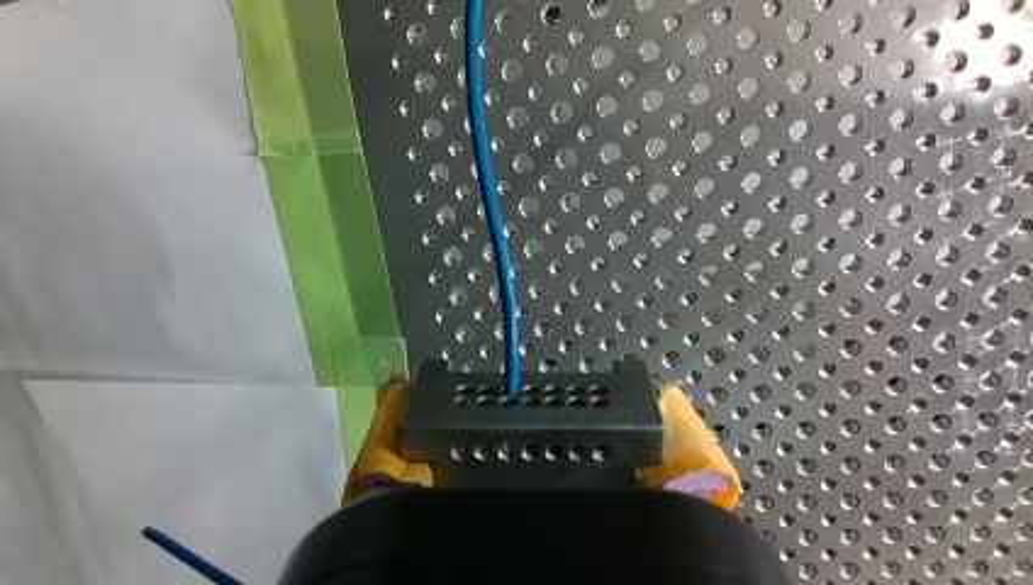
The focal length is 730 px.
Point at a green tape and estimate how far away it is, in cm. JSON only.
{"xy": [288, 32], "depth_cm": 33.2}
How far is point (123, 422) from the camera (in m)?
0.421
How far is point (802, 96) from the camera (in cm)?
30.8
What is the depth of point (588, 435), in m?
0.113
